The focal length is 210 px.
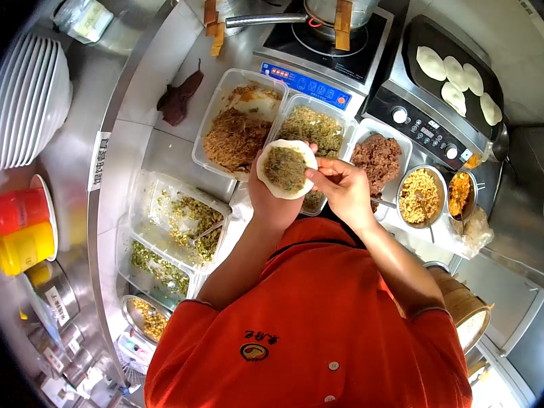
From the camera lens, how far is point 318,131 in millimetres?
595

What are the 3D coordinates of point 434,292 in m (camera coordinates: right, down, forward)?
(0.292, 0.167, 0.273)

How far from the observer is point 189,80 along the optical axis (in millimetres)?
607

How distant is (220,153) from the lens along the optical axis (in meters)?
0.582

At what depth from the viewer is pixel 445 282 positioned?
0.678 m

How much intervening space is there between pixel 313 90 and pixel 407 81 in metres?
0.267

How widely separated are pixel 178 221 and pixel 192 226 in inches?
2.27

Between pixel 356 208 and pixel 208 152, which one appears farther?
pixel 208 152

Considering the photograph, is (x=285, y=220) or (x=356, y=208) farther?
(x=285, y=220)

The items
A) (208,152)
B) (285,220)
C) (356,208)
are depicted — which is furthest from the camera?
(208,152)

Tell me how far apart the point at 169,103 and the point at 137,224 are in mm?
457

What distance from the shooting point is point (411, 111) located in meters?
0.442

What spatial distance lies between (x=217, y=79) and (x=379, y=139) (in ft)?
1.940

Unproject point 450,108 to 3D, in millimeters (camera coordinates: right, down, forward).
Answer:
(467, -254, 359)

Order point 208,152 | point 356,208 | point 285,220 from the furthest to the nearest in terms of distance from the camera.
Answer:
point 208,152 > point 285,220 > point 356,208

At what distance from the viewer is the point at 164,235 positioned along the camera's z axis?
0.707 metres

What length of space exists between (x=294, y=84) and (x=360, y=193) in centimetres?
40.2

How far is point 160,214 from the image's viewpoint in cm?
71.1

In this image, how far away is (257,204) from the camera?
1.139ft

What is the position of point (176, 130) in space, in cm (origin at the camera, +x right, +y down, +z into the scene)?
(-34.1, -25.2, 65.0)

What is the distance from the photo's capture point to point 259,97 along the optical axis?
61.1 cm

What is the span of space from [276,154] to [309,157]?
0.184ft

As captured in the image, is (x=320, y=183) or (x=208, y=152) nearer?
(x=320, y=183)
